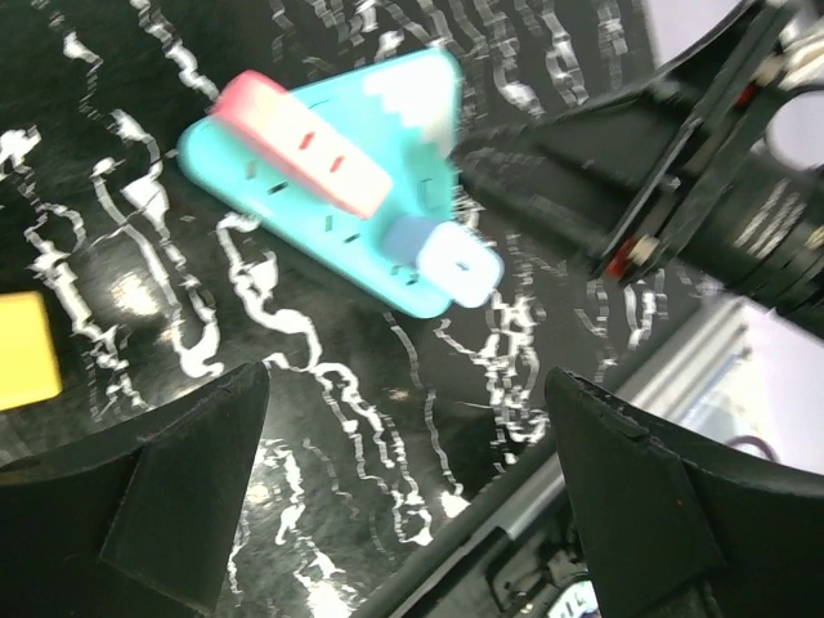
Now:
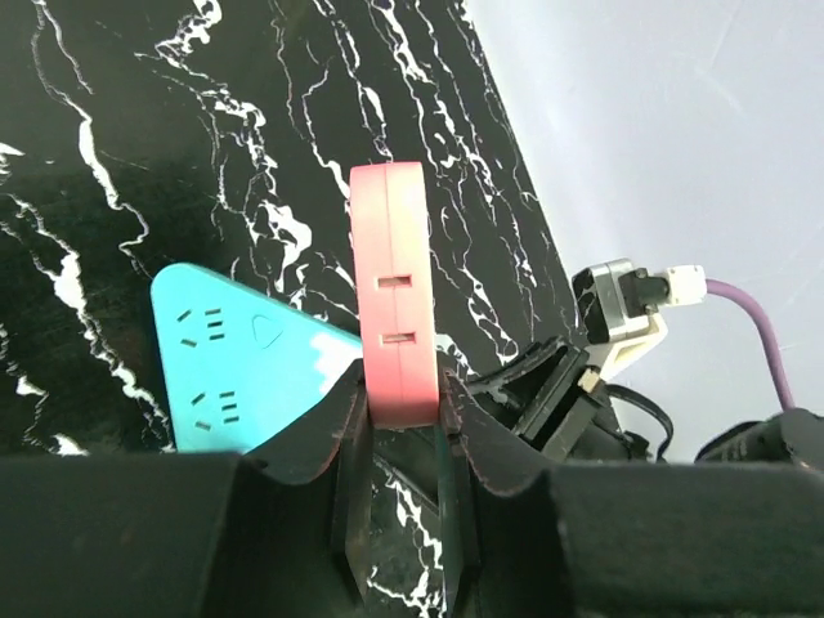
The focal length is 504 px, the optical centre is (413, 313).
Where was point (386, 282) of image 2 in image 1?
moved
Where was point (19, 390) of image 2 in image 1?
[69, 49]
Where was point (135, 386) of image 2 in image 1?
[196, 73]
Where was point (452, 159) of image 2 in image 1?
out of view
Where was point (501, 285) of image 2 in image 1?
[586, 43]
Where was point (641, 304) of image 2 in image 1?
moved
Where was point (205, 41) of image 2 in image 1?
out of view
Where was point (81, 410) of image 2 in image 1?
[139, 87]
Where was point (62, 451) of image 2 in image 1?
[124, 130]
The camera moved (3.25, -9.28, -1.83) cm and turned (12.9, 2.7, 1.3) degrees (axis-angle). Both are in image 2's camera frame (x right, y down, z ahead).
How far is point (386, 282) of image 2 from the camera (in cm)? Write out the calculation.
In image 1: it moved, so can't triangulate
Depth by eye ~ 10.8 cm
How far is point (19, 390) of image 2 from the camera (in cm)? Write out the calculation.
In image 1: (69, 49)
Lens distortion: small
Without the rotation = (69, 49) rotated by (-12.9, -2.7, -1.3) degrees = (60, 182)
Shift in y = 182 - 390 = -208 px
Pixels from centre = 182 - 313 = -131 px
Depth = (focal length * move down - pixels from centre * move ahead) / shift = (504 * (-9.28) - (-131) * (-1.83)) / (-208) = (-4677.12 - 239.73) / (-208) = -4916.85 / (-208) = 23.6 cm
